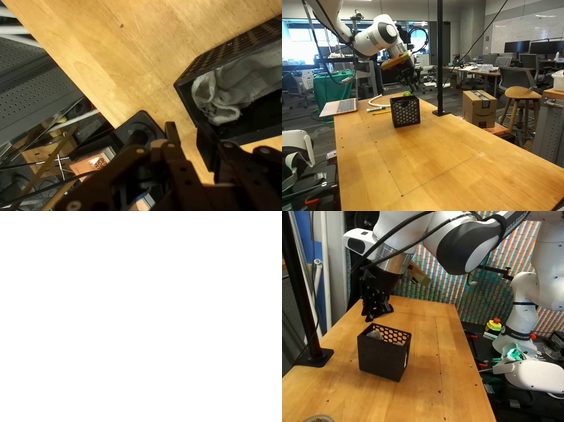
1. I need to know which of point (93, 20) and point (44, 144) is farther from the camera.
Point (44, 144) is deeper.
2. hey which is further back, point (103, 124) or point (156, 124)
Looks like point (103, 124).
3. Is the separation between point (67, 168) and the camera under 4 m?
yes
4. At what distance from the camera does point (188, 48) appear?
The camera is 0.311 m from point (188, 48).
5. How much distance lies between point (44, 144) and point (93, 20), point to point?
Around 1.621 m.
6. How far is point (200, 178) from me, looking through this camera?
It's roughly 0.393 m from the lens.
